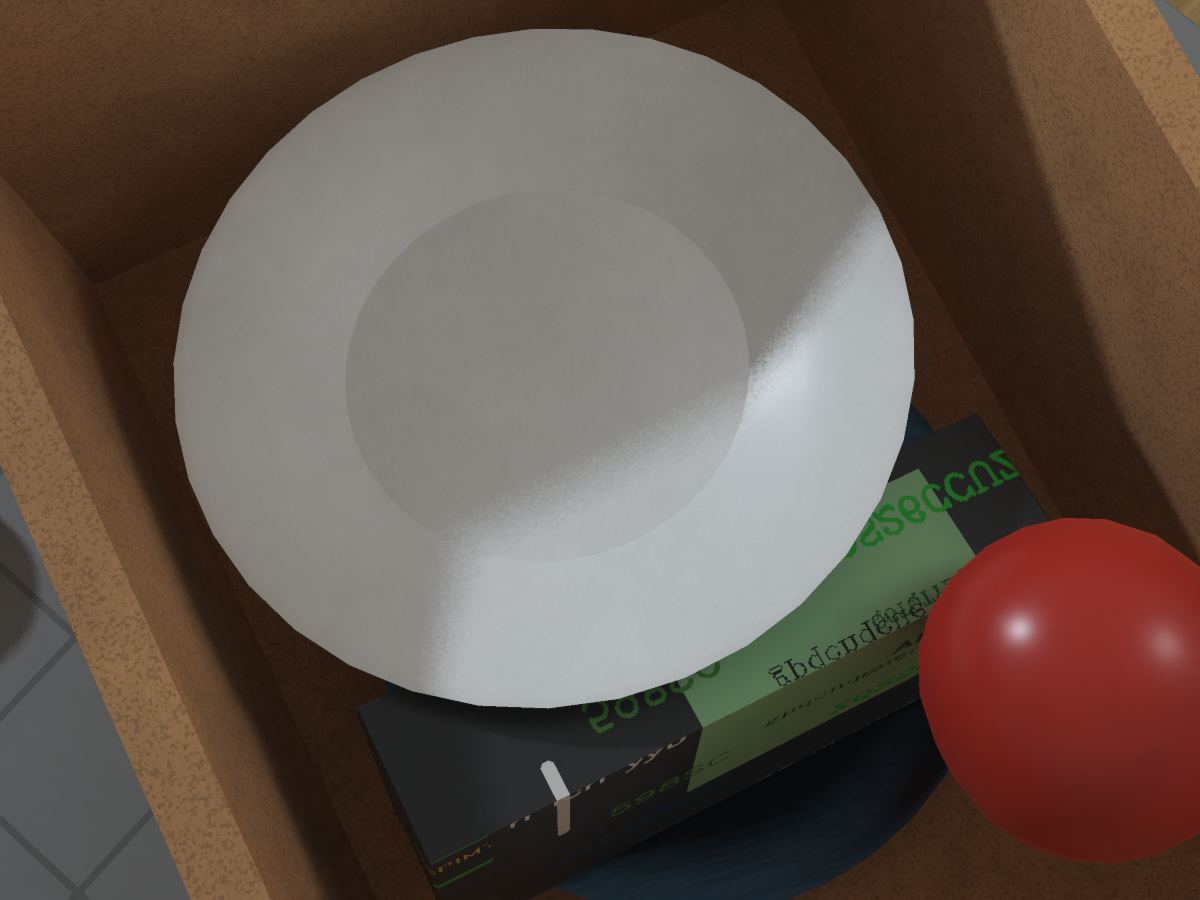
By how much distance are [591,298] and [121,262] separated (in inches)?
6.55

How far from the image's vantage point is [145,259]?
51.1 centimetres

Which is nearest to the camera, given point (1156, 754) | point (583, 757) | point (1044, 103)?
point (1156, 754)

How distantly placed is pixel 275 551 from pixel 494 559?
51mm

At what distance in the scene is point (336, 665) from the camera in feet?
1.61

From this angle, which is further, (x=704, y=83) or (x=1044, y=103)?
(x=704, y=83)

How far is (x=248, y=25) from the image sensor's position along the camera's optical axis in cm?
40.9

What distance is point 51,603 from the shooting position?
493 mm

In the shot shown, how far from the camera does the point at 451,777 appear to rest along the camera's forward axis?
1.211 ft

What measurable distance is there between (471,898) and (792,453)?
135 millimetres

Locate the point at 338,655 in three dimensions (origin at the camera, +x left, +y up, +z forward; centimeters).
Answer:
(5.9, -4.6, 37.6)

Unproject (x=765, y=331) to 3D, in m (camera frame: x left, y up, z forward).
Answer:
(-0.041, 0.029, 0.412)

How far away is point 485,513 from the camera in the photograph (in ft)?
1.32

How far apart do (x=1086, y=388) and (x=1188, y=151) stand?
10.6 cm

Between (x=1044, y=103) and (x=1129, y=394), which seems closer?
(x=1044, y=103)

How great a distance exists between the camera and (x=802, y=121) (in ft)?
1.37

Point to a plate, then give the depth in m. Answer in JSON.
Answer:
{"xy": [544, 368], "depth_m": 0.415}

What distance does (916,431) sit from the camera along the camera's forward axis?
49.6cm
